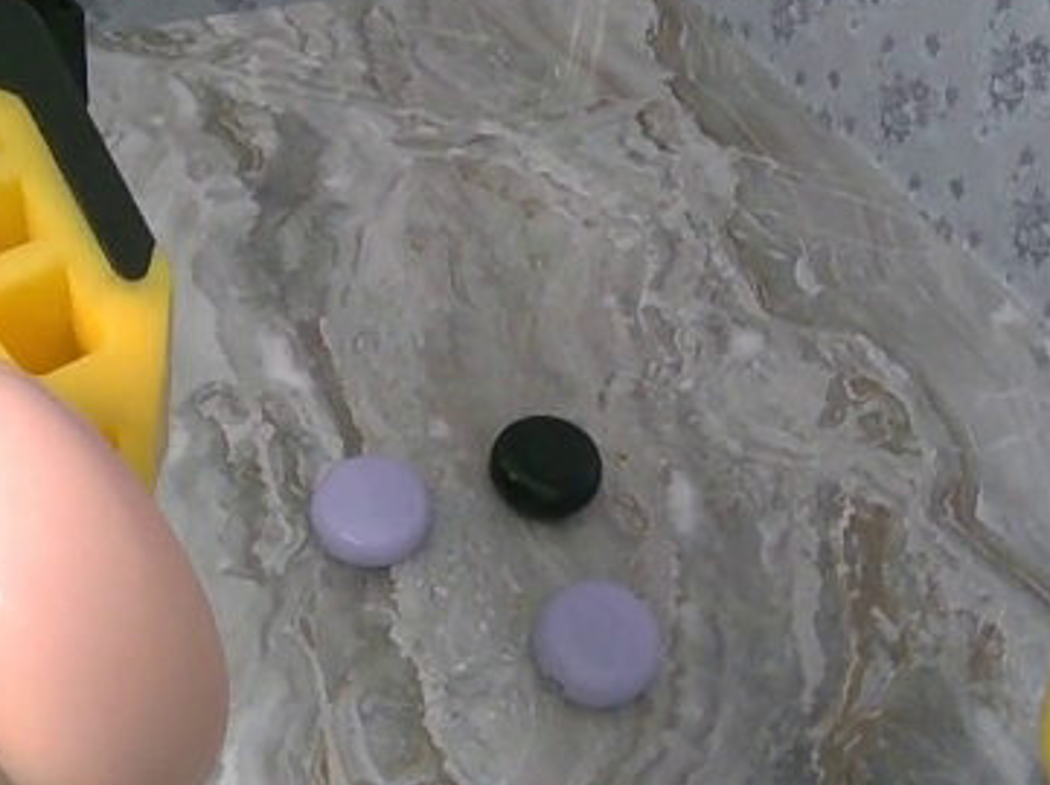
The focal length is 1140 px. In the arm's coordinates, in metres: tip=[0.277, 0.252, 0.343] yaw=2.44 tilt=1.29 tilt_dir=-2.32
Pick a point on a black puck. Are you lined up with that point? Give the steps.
Black puck: at (545, 463)
Going straight down, the gripper lands: below the picture
Error right in the picture ~ 0.075 m
Error up in the picture ~ 0.265 m
Picture right, in the arm's axes = (cos(yaw), sin(yaw)) = (cos(2.44), sin(2.44)) = (-0.764, 0.645)
Picture up, in the arm's axes = (-sin(yaw), cos(yaw)) = (-0.645, -0.764)
Move = error right * picture right + error up * picture up = 0.075 * (-0.764, 0.645) + 0.265 * (-0.645, -0.764) = (-0.228, -0.154) m
New position = tip + move = (0.277, 0.252) + (-0.228, -0.154) = (0.049, 0.098) m
Distance to move = sqrt((-0.228)**2 + (-0.154)**2) = 0.275 m
Lined up (within 0.02 m)? 0.275 >= 0.02, so no
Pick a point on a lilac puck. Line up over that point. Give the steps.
Lilac puck: at (597, 646)
Going straight down, the gripper lands: below the picture
Error right in the picture ~ 0.091 m
Error up in the picture ~ 0.180 m
Picture right, in the arm's axes = (cos(yaw), sin(yaw)) = (cos(2.44), sin(2.44)) = (-0.764, 0.645)
Picture up, in the arm's axes = (-sin(yaw), cos(yaw)) = (-0.645, -0.764)
Move = error right * picture right + error up * picture up = 0.091 * (-0.764, 0.645) + 0.180 * (-0.645, -0.764) = (-0.186, -0.079) m
New position = tip + move = (0.277, 0.252) + (-0.186, -0.079) = (0.091, 0.173) m
Distance to move = sqrt((-0.186)**2 + (-0.079)**2) = 0.202 m
Already lined up (within 0.02 m)? 0.202 >= 0.02, so no
